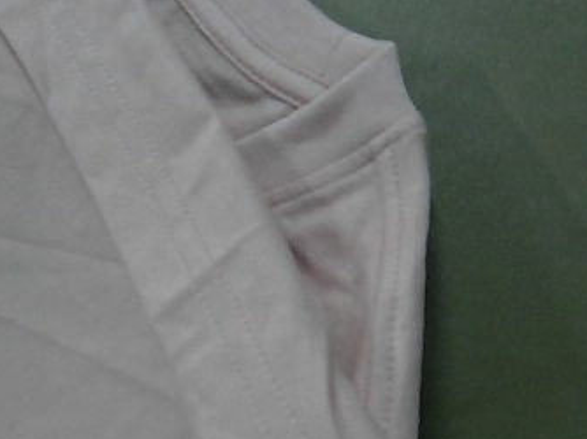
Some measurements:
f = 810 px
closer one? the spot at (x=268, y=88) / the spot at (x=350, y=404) spot at (x=350, y=404)
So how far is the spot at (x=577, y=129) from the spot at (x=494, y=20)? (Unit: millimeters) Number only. 34
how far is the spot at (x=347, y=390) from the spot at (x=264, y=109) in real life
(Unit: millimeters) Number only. 77
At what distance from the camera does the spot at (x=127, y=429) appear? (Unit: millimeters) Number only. 208
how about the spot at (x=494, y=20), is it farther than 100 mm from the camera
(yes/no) Yes.
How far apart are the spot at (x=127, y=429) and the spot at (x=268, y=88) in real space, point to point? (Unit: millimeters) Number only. 96
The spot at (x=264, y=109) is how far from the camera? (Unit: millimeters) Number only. 214
